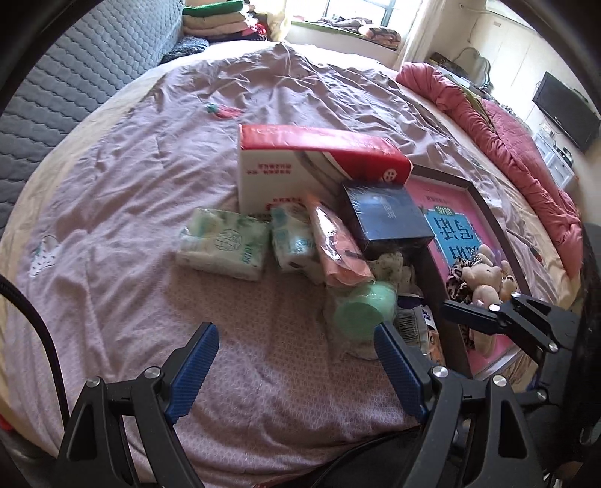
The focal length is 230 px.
Q: Distance from camera to the pink packet @ (337, 247): does it exceed 300 millimeters? Write 1 for yes and 0 for no.
A: 0
Q: Give me the range from the camera to the spot at (311, 170). No need to be exact.
A: Close to 197 millimeters.
Q: Less than 400 millimeters between the lens and the dark blue box @ (386, 218)? Write 1 for yes and 0 for no.
A: 1
Q: What's the z-distance of the spot at (135, 196) from the camera? No need to be exact.
A: Approximately 217 millimeters.
Q: Estimate the extra distance from the camera to the spot at (417, 327) compared with the spot at (203, 408). No need to be exact.
A: Depth difference is 42 millimeters.
Q: Which has the larger depth value, the spot at (395, 350) or the spot at (197, 232)?
A: I'd go with the spot at (197, 232).
